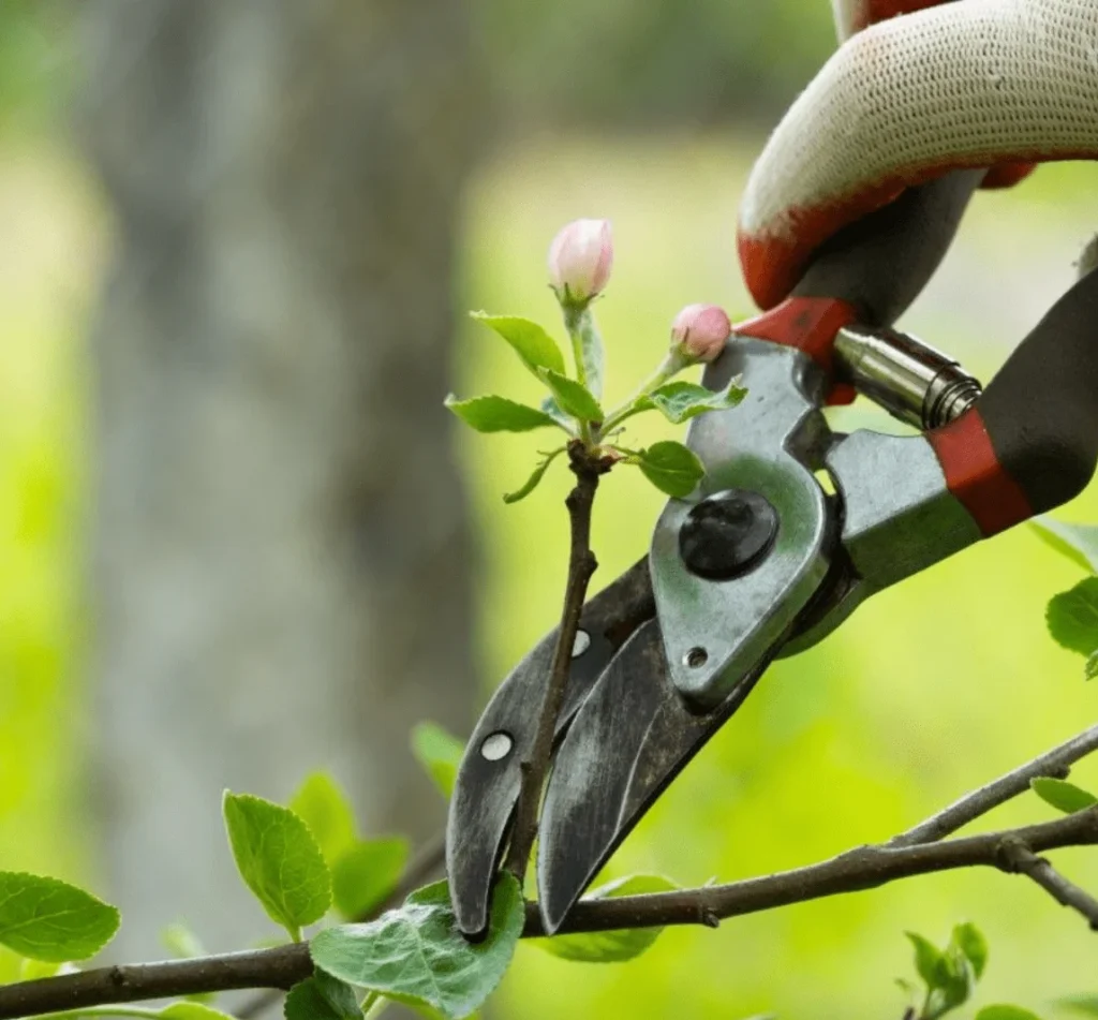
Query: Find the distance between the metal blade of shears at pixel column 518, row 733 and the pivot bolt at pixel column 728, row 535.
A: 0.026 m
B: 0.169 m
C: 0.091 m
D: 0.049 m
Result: D
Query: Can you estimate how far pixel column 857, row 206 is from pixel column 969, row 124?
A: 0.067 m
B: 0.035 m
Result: B
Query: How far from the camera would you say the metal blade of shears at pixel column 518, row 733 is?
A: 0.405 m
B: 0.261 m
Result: A
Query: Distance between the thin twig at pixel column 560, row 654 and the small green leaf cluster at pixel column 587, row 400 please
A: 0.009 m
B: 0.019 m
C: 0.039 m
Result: C
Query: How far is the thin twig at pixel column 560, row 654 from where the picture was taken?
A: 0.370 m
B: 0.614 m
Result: A
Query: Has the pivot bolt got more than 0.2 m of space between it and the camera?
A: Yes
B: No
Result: A
